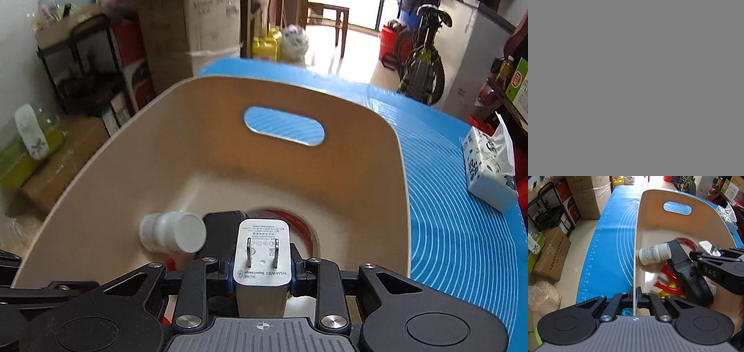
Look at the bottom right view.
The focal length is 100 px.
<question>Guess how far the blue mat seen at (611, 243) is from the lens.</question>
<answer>25.4 centimeters</answer>
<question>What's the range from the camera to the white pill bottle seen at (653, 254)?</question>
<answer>19.1 centimeters</answer>
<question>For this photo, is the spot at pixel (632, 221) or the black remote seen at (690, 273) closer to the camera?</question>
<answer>the black remote seen at (690, 273)</answer>
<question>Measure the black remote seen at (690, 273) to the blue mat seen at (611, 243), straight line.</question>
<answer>19.8 centimeters</answer>
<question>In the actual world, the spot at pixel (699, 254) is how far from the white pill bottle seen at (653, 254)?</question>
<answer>8.7 centimeters</answer>
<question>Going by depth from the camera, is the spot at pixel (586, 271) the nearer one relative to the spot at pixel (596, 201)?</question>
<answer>yes</answer>
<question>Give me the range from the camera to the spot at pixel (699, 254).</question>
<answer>15.0 centimeters</answer>
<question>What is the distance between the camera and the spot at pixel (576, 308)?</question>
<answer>6.1 centimeters</answer>
